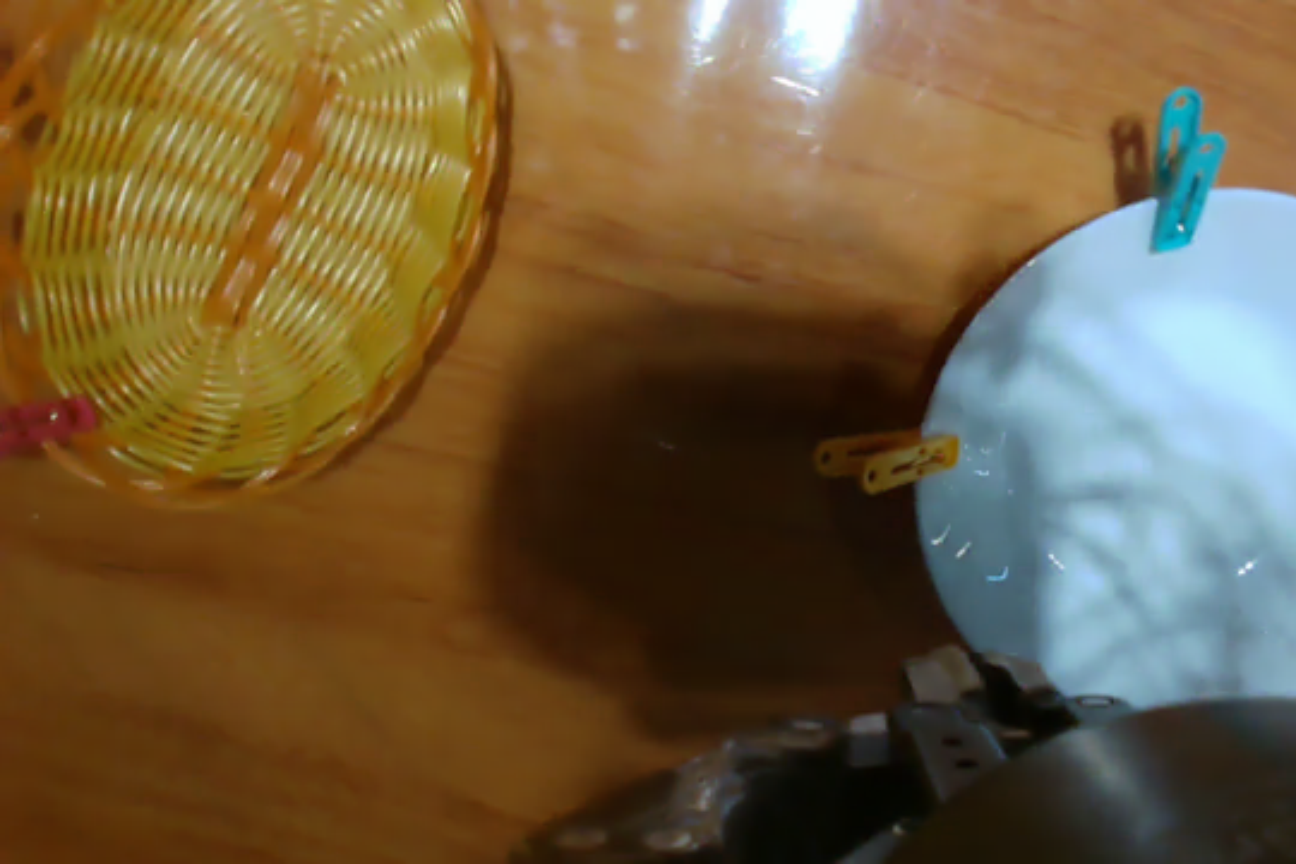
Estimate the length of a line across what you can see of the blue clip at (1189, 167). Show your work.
Actual size ~ 5.2 cm
Edges: (1182, 246), (1196, 93)
Size in the image = sqrt((1196 - 1182)**2 + (246 - 93)**2) = 154 px
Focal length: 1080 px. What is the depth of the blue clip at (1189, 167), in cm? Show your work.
Depth = focal length * actual size / size in the image = 1080 * 5.2 / 154 = 36.5 cm
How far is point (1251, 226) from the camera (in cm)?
37.6
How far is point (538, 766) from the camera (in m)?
0.441
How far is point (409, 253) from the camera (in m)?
0.382
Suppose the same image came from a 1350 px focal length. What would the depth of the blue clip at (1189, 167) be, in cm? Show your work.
Depth = focal length * actual size / size in the image = 1350 * 5.2 / 154 = 45.6 cm
